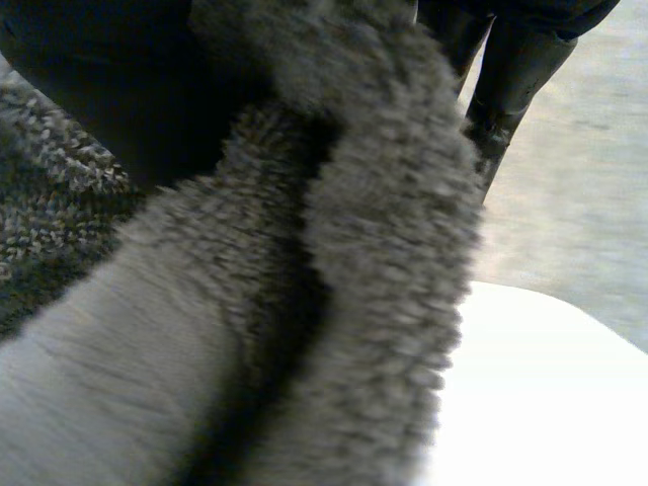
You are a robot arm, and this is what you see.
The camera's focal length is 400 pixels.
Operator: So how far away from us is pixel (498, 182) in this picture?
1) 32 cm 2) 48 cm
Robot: 2
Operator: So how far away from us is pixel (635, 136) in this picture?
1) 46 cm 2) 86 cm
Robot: 1
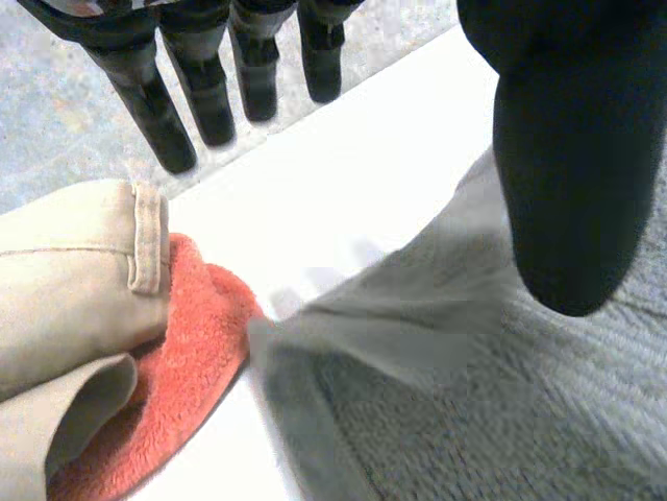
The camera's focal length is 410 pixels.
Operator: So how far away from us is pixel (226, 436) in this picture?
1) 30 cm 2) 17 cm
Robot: 2
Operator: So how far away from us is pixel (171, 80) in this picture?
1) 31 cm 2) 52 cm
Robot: 2
